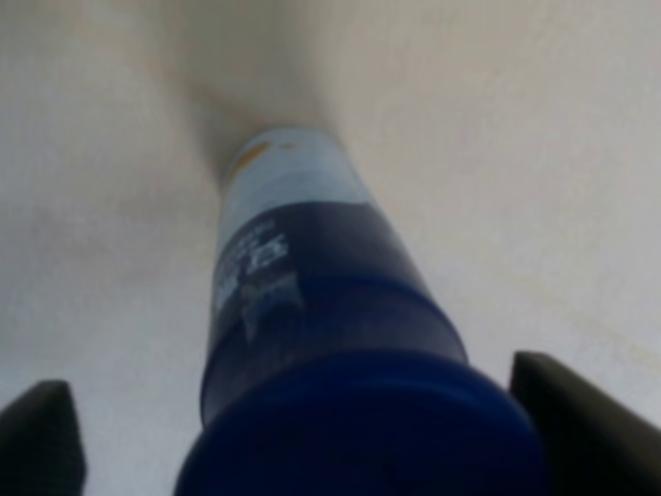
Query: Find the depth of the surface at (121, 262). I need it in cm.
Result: 24.8
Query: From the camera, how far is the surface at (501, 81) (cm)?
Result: 24.4
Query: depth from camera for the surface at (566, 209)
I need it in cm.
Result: 26.8
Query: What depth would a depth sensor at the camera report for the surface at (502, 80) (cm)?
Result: 24.4
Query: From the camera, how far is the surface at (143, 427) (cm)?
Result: 27.5
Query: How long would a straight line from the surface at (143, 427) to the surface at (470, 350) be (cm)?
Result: 14.7
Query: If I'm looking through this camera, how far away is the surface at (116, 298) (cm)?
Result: 25.2
